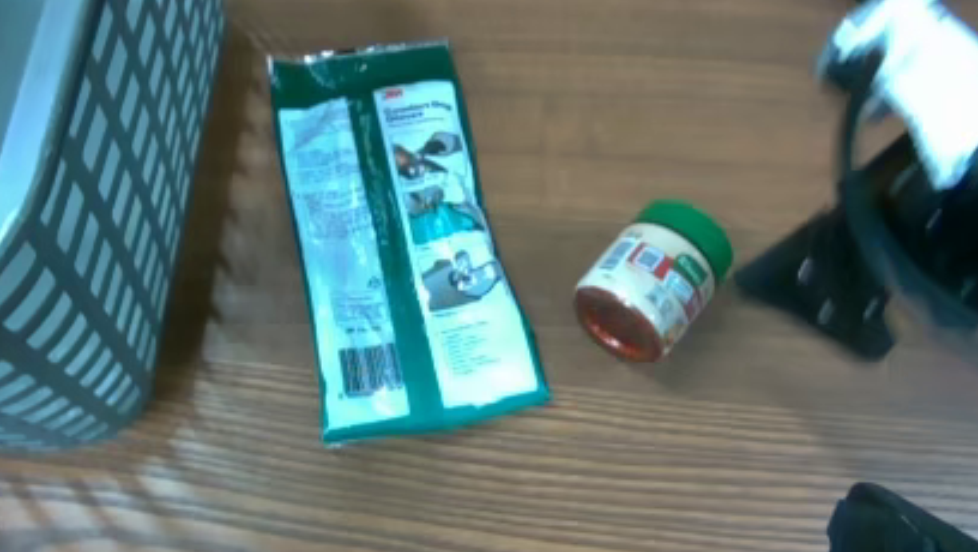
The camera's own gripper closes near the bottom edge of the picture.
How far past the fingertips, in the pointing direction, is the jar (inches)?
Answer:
13 inches
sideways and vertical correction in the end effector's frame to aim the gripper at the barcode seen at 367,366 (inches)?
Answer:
Left by 1 inch / down by 8 inches
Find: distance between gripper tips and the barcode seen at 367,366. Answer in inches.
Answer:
15 inches
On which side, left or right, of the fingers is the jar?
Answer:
Right
